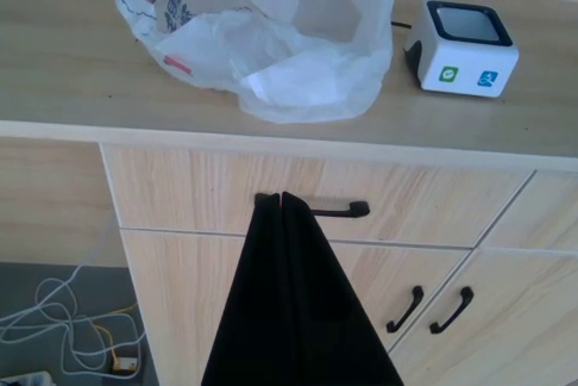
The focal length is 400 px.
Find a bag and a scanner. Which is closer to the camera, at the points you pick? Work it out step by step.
Bag: pixel (266, 49), depth ≈ 29.2 cm
Scanner: pixel (465, 49), depth ≈ 42.7 cm
Depths: 29.2 < 42.7
Answer: bag
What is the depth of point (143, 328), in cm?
120.0
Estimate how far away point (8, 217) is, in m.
1.14
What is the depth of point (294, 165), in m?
0.40
